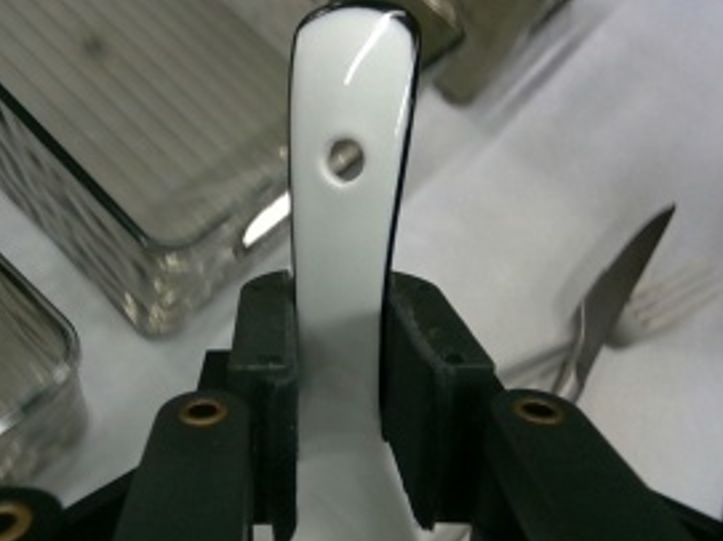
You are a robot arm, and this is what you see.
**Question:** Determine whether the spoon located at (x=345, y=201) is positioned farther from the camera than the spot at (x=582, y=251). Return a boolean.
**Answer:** false

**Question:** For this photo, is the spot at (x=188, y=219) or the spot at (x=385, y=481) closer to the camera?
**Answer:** the spot at (x=385, y=481)

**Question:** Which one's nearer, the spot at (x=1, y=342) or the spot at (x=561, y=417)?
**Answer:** the spot at (x=561, y=417)

